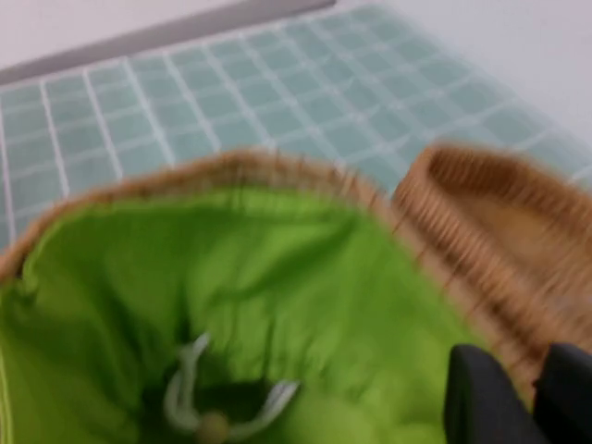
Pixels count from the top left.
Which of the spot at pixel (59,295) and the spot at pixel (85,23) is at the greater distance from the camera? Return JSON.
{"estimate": "spot at pixel (85,23)"}

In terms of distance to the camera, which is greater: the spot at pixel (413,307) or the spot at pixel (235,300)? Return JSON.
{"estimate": "spot at pixel (235,300)"}

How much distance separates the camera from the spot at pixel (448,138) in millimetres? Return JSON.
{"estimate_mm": 444}

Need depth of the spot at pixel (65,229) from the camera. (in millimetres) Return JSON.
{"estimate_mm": 209}

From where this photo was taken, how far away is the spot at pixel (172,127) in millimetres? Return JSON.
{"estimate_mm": 472}

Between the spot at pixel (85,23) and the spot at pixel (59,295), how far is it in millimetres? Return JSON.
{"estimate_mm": 477}

